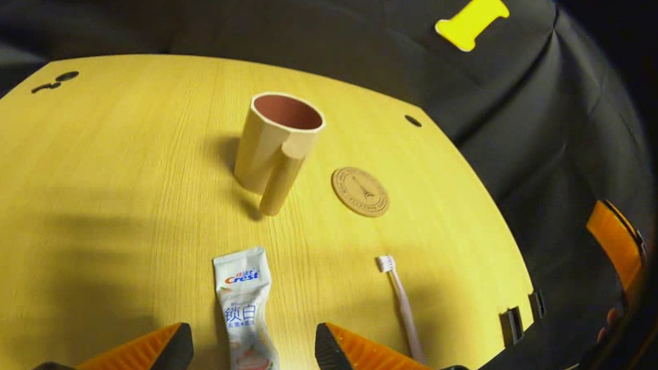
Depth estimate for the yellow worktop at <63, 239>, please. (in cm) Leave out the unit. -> 14.5
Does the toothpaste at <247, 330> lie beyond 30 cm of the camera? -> No.
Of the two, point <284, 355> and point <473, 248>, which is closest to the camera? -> point <284, 355>
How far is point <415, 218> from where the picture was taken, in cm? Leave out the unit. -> 39.2
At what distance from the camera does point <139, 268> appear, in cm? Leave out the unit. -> 17.2
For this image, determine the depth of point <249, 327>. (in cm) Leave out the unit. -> 16.7
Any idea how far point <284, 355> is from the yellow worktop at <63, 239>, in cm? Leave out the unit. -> 24.5
